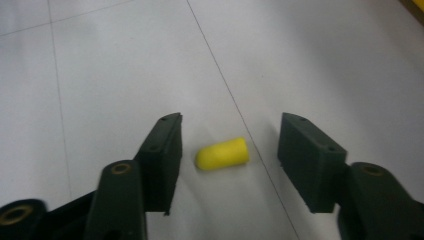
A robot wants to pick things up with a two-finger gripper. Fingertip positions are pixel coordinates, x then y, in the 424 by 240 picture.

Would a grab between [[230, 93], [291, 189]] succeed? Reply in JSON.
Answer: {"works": false, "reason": "slips"}

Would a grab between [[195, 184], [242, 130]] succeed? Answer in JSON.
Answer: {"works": true}

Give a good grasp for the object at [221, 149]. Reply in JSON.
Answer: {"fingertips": [[216, 124], [225, 193]]}

